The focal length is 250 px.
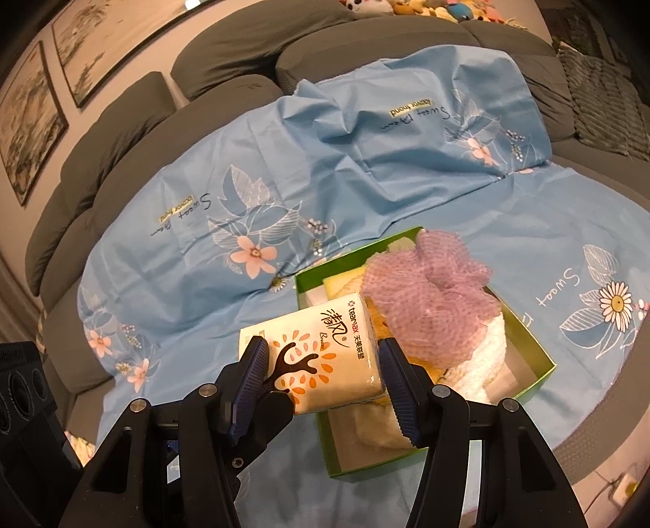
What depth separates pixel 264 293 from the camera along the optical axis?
19.71 inches

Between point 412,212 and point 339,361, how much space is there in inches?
17.38

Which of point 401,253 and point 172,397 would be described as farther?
point 172,397

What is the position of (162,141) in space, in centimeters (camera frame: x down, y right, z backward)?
(-36.1, -42.6, -49.1)

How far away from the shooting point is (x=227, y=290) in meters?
0.481

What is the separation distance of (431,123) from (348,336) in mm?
463

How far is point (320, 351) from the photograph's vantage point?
0.106 meters

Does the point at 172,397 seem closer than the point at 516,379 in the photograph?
No

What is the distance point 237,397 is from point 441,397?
0.221 feet

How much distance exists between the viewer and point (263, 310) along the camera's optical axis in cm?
43.2

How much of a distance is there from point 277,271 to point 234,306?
5.08 inches

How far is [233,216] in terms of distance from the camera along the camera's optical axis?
43.1 centimetres

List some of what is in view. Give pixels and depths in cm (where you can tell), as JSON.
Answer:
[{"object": "tissue pack", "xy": [332, 350], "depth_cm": 10.5}, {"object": "grey sofa", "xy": [101, 151]}, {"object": "purple mesh puff", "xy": [438, 300]}, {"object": "blue sheet", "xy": [325, 183], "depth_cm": 44.1}, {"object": "green box", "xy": [537, 349]}, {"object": "white towel", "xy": [488, 357], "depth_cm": 15.7}]

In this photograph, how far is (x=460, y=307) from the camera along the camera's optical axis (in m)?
0.163

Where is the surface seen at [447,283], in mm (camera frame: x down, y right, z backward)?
(4, 95, -175)

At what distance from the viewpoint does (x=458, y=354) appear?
0.152m

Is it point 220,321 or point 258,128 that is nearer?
point 258,128

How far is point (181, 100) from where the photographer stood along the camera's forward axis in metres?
0.565
